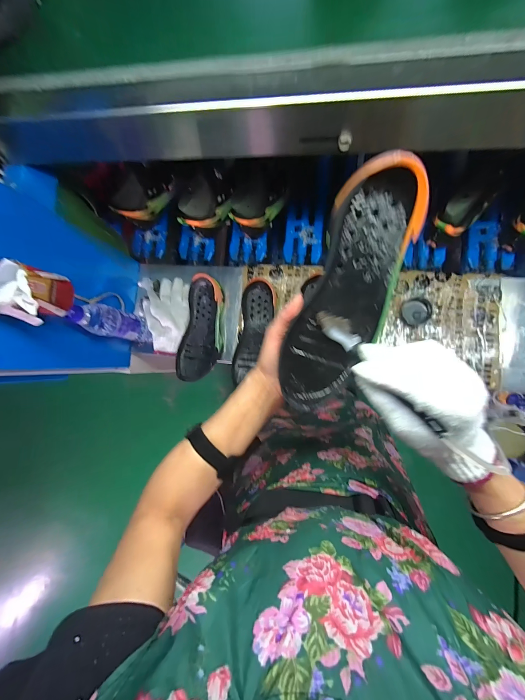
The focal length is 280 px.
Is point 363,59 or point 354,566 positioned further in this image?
point 363,59

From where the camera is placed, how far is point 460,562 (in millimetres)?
458

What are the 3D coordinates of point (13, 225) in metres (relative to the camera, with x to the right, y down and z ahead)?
(-0.410, -0.205, 0.481)

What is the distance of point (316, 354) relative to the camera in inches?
13.21

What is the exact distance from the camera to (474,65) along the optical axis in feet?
0.889

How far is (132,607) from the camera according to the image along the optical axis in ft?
0.682

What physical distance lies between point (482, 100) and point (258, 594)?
1018 millimetres

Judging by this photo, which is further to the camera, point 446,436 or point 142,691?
point 446,436

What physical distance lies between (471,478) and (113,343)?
0.724 m

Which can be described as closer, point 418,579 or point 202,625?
point 202,625

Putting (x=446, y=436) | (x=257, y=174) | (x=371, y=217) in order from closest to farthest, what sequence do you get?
(x=446, y=436) < (x=371, y=217) < (x=257, y=174)

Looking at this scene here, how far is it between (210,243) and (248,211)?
16.6cm

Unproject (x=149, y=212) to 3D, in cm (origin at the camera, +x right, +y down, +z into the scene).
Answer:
(-28.1, -34.2, 72.2)

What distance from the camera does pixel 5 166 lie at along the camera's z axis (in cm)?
46.8

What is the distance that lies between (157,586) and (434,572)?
22.5cm

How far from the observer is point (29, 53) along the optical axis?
0.387 meters

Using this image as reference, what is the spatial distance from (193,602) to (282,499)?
0.655ft

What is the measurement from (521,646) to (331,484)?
208mm

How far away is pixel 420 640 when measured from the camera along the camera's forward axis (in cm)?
16.9

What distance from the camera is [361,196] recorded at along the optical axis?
0.288 m

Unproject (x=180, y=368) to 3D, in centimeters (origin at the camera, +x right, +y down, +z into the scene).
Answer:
(-19.5, 4.4, 67.9)

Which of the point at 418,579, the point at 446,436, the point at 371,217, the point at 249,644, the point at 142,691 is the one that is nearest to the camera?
the point at 142,691

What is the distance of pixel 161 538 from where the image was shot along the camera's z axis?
0.289 m
